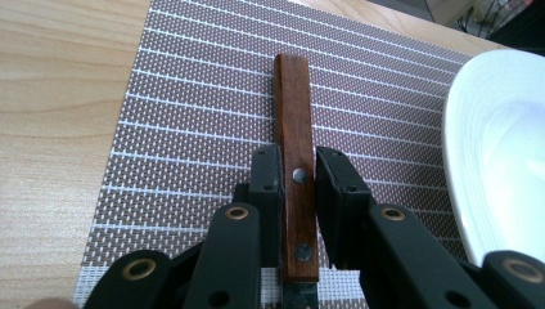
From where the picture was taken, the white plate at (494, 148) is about 5.9 inches away.
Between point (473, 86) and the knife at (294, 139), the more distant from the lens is point (473, 86).
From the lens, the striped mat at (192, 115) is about 4.6 inches away.
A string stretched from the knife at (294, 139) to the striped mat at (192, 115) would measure 1.9 inches.
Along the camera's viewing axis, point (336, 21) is 7.0 inches out.
